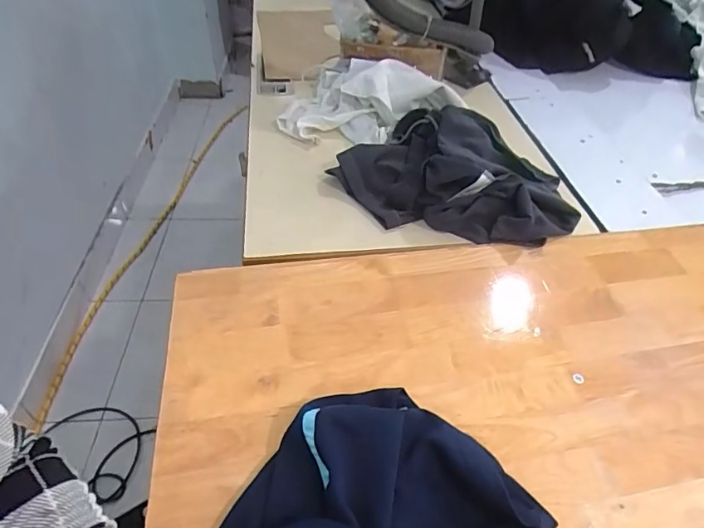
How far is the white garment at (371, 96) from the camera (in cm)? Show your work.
Edges: (287, 107), (466, 106)
Actual size ~ 32.7 cm
Size in pixels = sqrt((466 - 287)**2 + (107 - 106)**2) = 179 px
Focal length ~ 480 px
Distance = focal length * actual size / size in pixels = 480 * 32.7 / 179 = 87.7 cm
